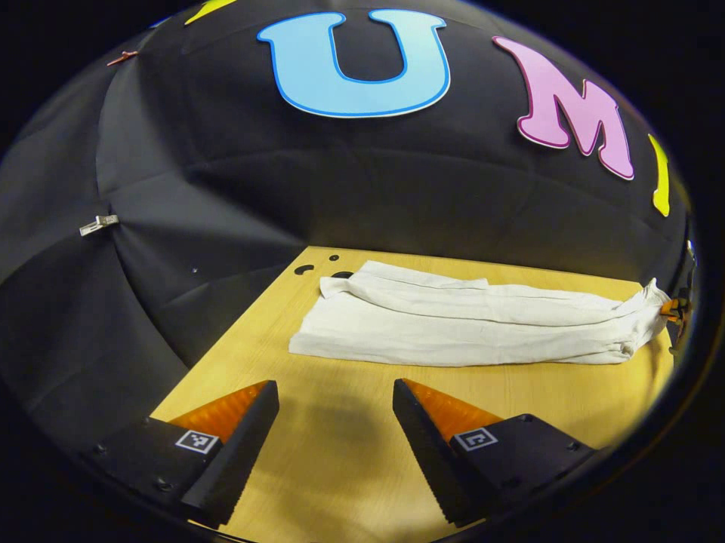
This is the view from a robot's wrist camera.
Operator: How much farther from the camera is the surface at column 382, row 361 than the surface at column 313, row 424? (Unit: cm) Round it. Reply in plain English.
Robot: Approximately 8cm.
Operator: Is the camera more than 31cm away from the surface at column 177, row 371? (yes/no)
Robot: yes
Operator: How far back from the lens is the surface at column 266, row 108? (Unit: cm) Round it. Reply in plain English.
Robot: 30cm from the camera.
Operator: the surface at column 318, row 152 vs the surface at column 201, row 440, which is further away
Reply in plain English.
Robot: The surface at column 318, row 152, it's more distant.
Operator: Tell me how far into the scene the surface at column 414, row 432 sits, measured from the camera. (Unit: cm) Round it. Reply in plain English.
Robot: Somewhere near 10cm.
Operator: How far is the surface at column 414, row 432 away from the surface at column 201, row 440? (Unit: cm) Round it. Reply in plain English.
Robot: Straight line: 11cm.
